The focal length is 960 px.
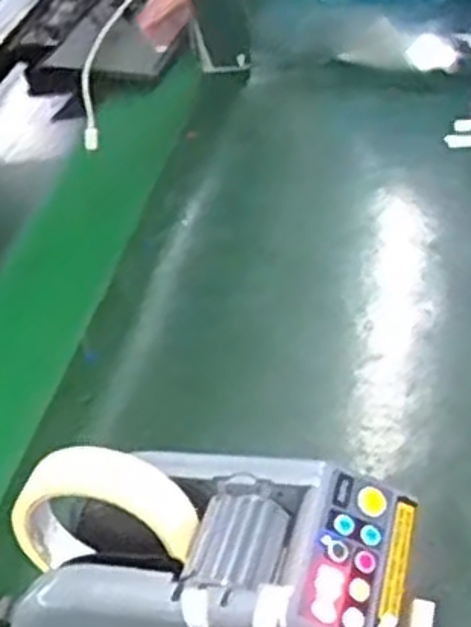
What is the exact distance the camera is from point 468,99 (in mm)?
1096

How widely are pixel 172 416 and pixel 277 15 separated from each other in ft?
2.445

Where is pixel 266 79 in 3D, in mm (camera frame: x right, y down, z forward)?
(38, -279, 1181)

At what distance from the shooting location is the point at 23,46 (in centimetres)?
136.4

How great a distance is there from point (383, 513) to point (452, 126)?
68.5 centimetres

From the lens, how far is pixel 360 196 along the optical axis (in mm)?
993

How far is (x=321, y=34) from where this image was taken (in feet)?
4.270

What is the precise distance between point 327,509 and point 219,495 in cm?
5.9

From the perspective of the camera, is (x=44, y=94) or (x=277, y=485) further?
(x=44, y=94)

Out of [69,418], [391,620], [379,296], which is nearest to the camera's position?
[391,620]

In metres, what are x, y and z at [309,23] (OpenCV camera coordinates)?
(0.097, -0.376, 1.289)

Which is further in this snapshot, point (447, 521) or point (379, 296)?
point (379, 296)

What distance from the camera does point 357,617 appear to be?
0.426m

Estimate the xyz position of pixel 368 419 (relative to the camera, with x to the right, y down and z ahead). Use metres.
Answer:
(0.101, 0.081, 0.722)

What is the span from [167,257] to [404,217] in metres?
0.229

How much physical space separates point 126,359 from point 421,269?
0.269m

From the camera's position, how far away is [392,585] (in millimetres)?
447

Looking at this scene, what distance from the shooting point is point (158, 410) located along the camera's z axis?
751 millimetres

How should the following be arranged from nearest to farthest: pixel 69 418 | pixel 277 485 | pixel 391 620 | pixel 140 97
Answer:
1. pixel 391 620
2. pixel 277 485
3. pixel 69 418
4. pixel 140 97

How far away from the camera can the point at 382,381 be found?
75.2 centimetres

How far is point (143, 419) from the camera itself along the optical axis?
2.448 ft

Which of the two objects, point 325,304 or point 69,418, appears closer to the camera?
point 69,418

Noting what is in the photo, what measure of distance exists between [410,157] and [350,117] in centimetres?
13.1
